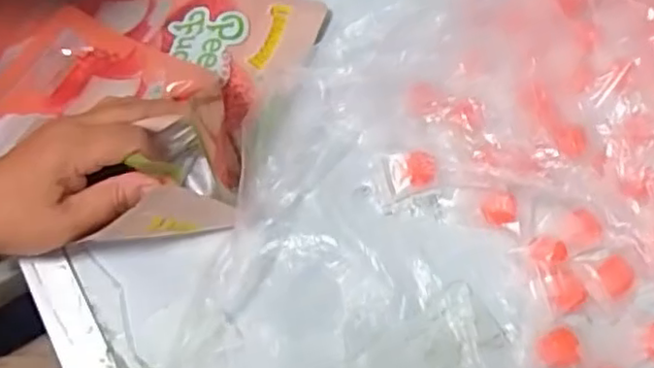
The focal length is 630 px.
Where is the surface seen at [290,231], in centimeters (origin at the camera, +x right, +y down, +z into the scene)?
(-2.1, 2.8, 38.9)

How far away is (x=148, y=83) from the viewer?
1.443ft

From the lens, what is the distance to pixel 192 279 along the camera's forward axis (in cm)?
38.0

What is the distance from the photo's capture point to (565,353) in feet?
1.08

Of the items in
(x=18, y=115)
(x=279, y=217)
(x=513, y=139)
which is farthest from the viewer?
(x=18, y=115)

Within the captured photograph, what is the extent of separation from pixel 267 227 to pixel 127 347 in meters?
0.10

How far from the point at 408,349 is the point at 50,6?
14.05 inches

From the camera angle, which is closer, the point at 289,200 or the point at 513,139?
the point at 513,139

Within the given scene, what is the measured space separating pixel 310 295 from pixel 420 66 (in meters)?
0.15

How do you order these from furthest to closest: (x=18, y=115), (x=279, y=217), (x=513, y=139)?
1. (x=18, y=115)
2. (x=279, y=217)
3. (x=513, y=139)

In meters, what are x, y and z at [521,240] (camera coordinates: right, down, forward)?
(0.115, 0.033, 0.369)

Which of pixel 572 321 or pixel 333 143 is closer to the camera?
pixel 572 321

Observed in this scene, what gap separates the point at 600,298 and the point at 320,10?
274mm

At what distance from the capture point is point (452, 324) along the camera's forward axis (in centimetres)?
35.3

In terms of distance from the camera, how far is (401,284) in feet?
1.20

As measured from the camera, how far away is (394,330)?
13.95 inches

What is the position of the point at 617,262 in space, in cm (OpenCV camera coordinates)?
(16.1, 4.4, 34.3)

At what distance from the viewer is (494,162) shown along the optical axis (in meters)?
0.35

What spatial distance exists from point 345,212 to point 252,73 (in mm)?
122

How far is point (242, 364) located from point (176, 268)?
0.07m

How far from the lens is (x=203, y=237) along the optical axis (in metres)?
0.39

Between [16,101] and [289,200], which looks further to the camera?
[16,101]

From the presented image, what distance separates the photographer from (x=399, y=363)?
0.35m
